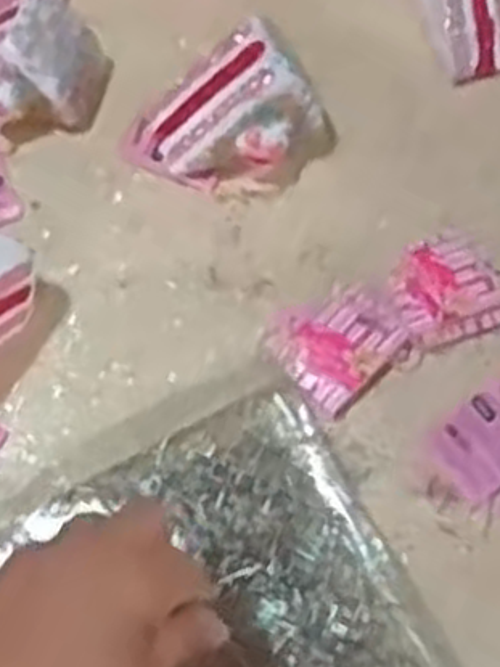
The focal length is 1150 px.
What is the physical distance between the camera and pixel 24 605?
1.369 feet

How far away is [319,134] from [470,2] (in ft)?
0.377

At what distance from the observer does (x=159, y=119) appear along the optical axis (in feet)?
2.143

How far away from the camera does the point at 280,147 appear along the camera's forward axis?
625 mm

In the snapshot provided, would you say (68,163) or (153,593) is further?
(68,163)

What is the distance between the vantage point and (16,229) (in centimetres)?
64.9

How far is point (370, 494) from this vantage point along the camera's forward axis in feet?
1.888

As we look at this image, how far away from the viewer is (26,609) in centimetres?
41.6

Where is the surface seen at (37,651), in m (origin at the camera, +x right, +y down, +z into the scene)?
(-0.071, 0.108, 0.406)

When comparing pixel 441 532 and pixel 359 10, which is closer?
pixel 441 532

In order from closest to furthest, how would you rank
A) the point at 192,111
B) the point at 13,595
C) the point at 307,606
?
1. the point at 13,595
2. the point at 307,606
3. the point at 192,111

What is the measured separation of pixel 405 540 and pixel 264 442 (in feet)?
0.281

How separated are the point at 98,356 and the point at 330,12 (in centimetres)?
25.6

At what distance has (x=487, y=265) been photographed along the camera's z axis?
61.4 centimetres

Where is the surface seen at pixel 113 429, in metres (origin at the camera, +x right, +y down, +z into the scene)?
(-0.069, 0.048, 0.597)

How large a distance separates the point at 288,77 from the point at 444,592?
275 mm

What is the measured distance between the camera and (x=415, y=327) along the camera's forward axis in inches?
23.40

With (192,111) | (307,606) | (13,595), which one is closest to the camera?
(13,595)

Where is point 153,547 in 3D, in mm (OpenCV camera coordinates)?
(-35, 78, 434)

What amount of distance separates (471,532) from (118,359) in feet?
0.666

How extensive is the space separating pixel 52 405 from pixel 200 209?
0.134 metres

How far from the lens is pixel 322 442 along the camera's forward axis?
0.585m

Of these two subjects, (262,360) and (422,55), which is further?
(422,55)
